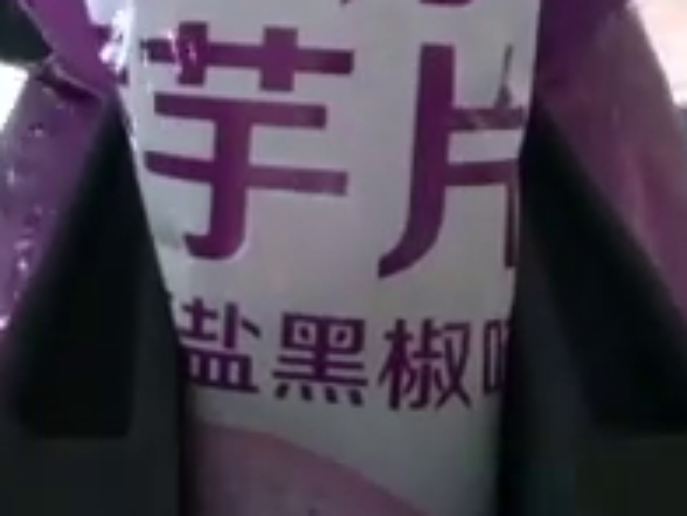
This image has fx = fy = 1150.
The distance from the camera to the surface at 597,363 is 3.6 in.
The distance from the surface at 40,345 to the surface at 110,314 is 0.3 in.
The range from the camera to the surface at 40,345 is 3.4 in.
